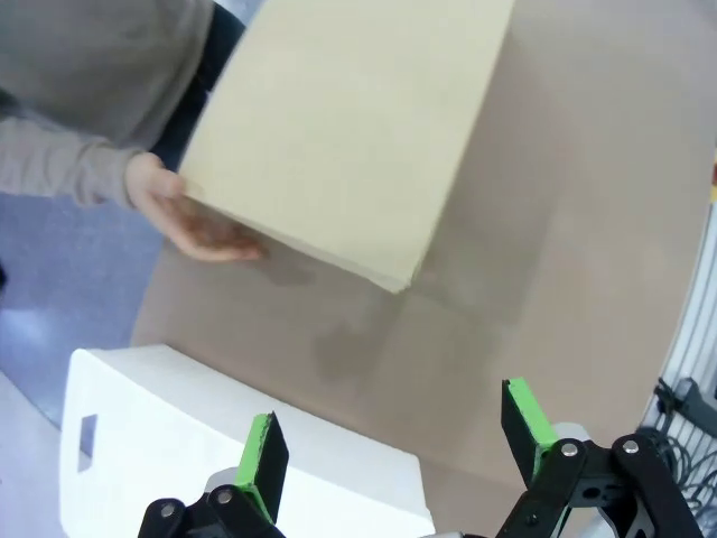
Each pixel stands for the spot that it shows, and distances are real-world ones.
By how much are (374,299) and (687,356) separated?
49.3cm

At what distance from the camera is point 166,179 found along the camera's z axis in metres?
0.289

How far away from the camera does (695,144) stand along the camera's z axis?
357 mm

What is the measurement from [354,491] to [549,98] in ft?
1.407

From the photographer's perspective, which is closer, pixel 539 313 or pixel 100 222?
pixel 539 313

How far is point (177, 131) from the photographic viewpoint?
0.551 m

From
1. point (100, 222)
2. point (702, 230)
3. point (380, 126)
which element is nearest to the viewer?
point (380, 126)

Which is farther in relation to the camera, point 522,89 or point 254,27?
point 522,89

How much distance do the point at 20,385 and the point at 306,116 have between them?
2209 millimetres

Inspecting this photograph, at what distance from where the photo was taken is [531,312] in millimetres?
385

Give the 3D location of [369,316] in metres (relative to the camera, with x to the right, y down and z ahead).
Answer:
(0.002, 0.026, 0.404)

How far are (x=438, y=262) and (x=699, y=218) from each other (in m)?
0.330

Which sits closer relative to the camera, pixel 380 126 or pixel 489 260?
pixel 380 126

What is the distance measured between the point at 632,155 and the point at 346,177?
329 millimetres

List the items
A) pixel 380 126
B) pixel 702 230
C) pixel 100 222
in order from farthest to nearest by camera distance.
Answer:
pixel 100 222, pixel 702 230, pixel 380 126

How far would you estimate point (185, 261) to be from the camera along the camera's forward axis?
0.427 meters

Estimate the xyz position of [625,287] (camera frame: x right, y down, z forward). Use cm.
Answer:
(27.7, -0.3, 37.3)

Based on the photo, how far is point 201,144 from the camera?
12.03 inches

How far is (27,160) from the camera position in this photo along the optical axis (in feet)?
0.993

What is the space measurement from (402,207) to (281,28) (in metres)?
0.195

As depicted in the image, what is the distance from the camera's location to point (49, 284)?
1.443 m

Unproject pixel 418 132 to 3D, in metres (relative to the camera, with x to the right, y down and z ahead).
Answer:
(0.039, -0.118, 0.285)

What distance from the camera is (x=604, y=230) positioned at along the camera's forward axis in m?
0.375
